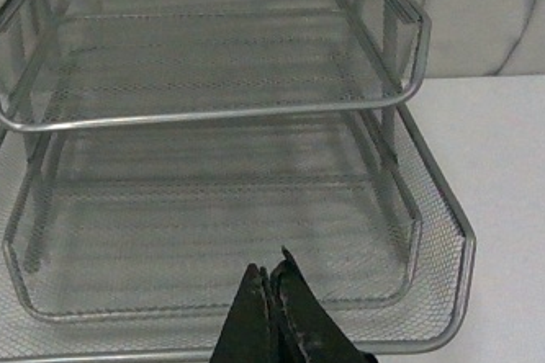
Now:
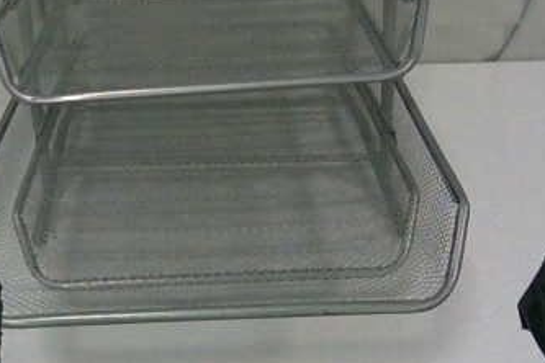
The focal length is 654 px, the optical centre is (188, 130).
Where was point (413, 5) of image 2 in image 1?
[414, 27]
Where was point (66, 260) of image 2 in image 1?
[58, 292]
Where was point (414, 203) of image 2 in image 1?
[417, 229]
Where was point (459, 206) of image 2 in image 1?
[464, 240]
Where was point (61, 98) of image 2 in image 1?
[51, 127]
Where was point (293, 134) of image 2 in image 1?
[292, 153]
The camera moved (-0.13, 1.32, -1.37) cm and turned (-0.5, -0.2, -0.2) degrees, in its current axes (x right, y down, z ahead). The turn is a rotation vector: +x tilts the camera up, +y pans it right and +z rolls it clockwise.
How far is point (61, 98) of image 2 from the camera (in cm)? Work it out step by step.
Match in image 1: (51, 127)
Lens distortion: small
Without the rotation = (51, 127) rotated by (0.5, 0.2, 0.2) degrees = (53, 121)
Parallax in y = 121 - 98 = 23 px
Pixels from centre = 121 - 130 = -9 px
Depth = (focal length · move down - pixels from centre · move ahead) / parallax = (654 · 1.32 - (-9) · (-1.37)) / 23 = (863.28 - 12.33) / 23 = 850.95 / 23 = 37.0 cm
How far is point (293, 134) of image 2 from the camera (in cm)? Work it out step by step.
Match in image 1: (292, 153)
Lens distortion: small
Without the rotation = (292, 153) rotated by (0.5, 0.2, 0.2) degrees = (294, 148)
Parallax in y = 148 - 134 = 14 px
Pixels from centre = 148 - 130 = 18 px
Depth = (focal length · move down - pixels from centre · move ahead) / parallax = (654 · 1.32 - 18 · (-1.37)) / 14 = (863.28 - (-24.66)) / 14 = 887.94 / 14 = 63.4 cm
